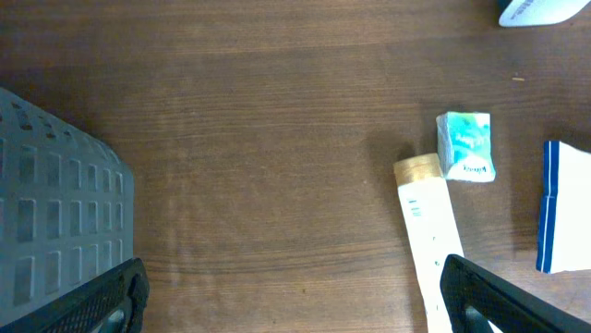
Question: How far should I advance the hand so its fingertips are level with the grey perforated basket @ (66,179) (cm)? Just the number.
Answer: 12.4

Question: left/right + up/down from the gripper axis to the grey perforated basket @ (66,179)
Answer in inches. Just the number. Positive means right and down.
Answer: -6.8, 1.3

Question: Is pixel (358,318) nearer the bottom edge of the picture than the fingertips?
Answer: yes

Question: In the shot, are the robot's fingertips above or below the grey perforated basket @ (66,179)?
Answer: below

